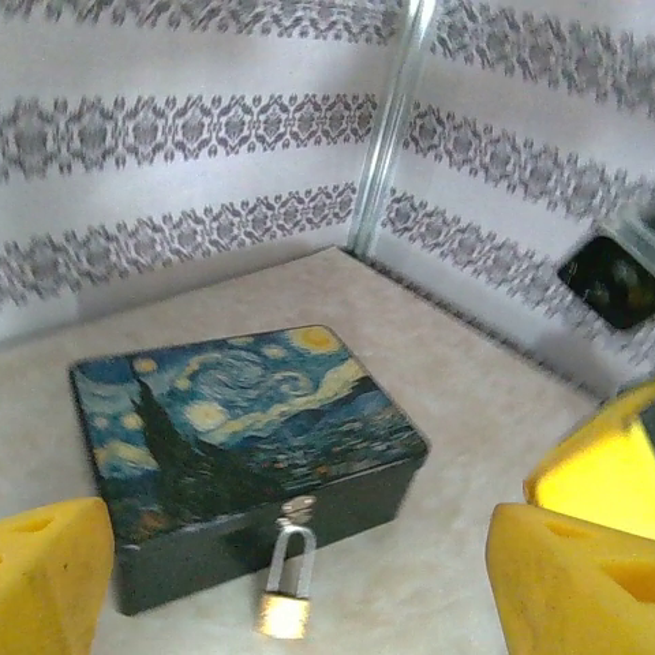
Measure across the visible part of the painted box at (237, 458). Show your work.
Actual span ~ 24.0 cm
Endpoints: (97, 489), (409, 421)
Span in pixels = sqrt((409 - 97)**2 + (489 - 421)**2) = 319 px
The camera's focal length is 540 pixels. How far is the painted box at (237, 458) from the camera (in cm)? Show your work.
Depth = focal length * actual span / span in pixels = 540 * 24.0 / 319 = 40.6 cm
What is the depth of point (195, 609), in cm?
37.0
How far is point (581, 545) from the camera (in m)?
0.074
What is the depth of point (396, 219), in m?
0.875
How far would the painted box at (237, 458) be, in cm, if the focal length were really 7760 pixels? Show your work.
Depth = focal length * actual span / span in pixels = 7760 * 24.0 / 319 = 583.8 cm
